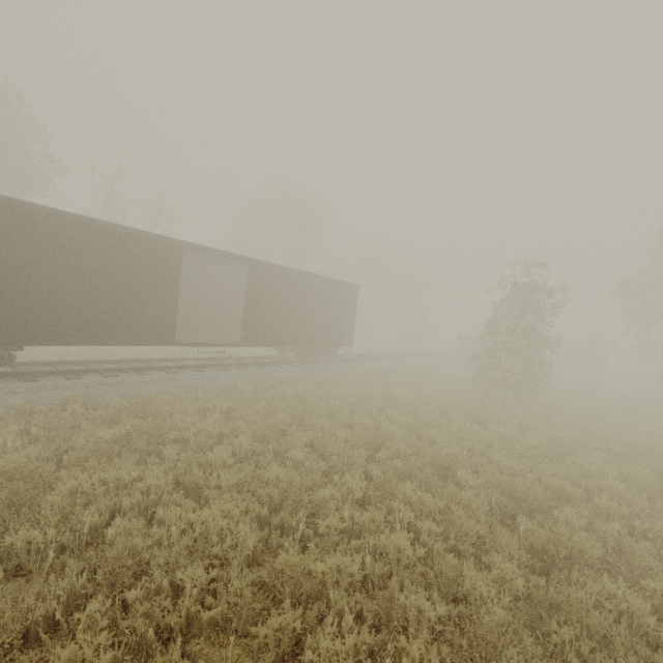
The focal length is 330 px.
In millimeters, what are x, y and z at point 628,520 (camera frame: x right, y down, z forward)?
(5764, 3671, 6438)

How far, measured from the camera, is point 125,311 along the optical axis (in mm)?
10430

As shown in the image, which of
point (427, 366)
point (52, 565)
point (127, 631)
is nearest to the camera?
point (127, 631)

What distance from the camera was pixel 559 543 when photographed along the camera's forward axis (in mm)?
5035

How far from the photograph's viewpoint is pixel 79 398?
8.65 metres

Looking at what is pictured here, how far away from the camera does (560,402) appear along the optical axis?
17734 mm

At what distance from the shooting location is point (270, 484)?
6.00 metres

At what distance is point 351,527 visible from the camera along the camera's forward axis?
208 inches

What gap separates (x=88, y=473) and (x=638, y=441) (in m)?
15.5

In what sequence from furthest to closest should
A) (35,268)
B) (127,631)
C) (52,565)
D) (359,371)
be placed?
1. (359,371)
2. (35,268)
3. (52,565)
4. (127,631)

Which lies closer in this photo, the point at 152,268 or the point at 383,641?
the point at 383,641

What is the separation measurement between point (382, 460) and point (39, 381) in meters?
9.83

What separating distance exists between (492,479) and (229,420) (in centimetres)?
695

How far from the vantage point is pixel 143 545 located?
172 inches

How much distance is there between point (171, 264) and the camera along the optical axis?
11.3 m

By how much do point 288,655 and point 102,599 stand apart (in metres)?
2.04

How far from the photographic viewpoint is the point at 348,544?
5203mm

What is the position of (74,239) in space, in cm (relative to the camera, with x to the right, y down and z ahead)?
(-719, -256, 926)

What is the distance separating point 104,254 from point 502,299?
62.3 feet

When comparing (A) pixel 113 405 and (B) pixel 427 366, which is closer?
(A) pixel 113 405

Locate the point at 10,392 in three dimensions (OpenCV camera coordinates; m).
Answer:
(-8.42, 1.59, 8.70)
